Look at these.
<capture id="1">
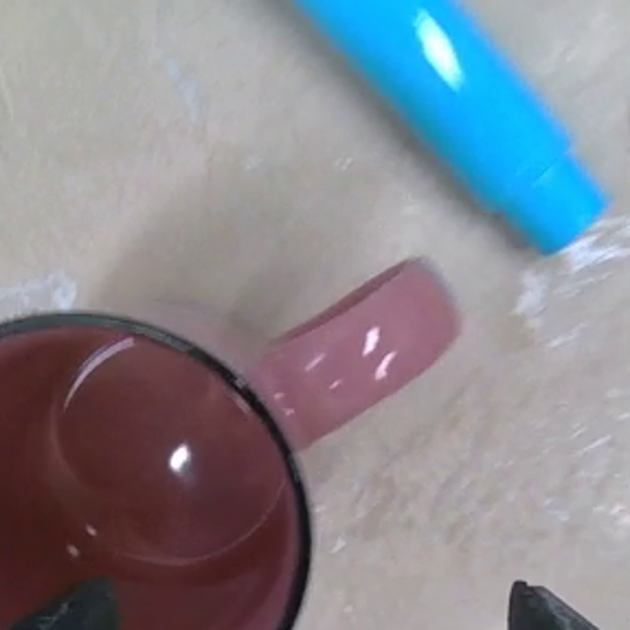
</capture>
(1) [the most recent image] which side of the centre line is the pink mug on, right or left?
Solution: left
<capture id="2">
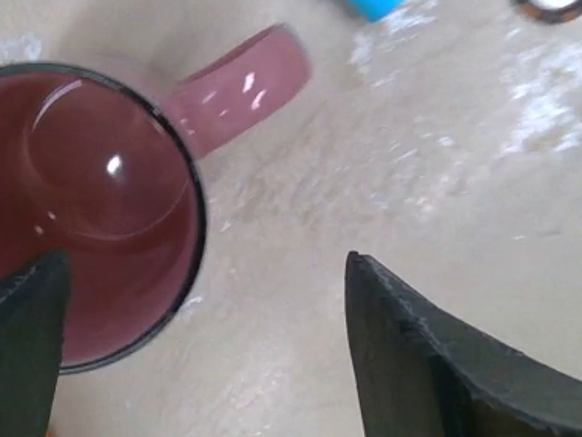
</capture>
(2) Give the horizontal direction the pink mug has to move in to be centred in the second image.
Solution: right
